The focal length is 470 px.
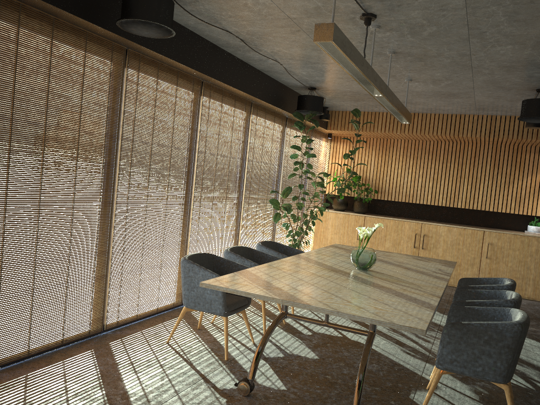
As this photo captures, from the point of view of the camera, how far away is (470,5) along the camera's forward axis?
13.2ft

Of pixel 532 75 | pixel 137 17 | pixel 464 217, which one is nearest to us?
pixel 137 17

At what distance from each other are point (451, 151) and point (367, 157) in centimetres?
186

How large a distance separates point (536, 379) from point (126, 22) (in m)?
5.41

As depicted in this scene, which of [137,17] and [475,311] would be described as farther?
[475,311]

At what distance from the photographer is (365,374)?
12.0ft

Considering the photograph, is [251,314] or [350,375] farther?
[251,314]

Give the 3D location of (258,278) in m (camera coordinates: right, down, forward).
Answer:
(-0.11, 0.69, 4.29)

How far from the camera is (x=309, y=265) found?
17.2 feet

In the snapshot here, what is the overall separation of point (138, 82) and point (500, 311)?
14.1 feet

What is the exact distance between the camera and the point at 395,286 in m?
4.53

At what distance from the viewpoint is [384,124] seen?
9830mm

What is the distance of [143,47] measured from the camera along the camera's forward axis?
4.83 m

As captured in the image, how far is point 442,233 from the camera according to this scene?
986 cm

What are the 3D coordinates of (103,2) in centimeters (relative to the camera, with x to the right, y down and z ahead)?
(-152, -182, 425)

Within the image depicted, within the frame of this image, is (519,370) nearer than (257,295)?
No

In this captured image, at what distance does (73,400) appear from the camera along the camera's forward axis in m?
3.60

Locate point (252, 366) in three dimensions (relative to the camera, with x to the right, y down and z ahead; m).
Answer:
(-0.15, 1.39, 3.96)

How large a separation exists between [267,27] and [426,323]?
351 cm

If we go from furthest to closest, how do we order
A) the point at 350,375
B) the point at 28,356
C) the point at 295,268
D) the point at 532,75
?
the point at 532,75 → the point at 295,268 → the point at 350,375 → the point at 28,356

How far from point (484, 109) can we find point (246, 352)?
6400 millimetres

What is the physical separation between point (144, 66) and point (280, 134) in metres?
4.07

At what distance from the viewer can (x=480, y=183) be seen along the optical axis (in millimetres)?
10094
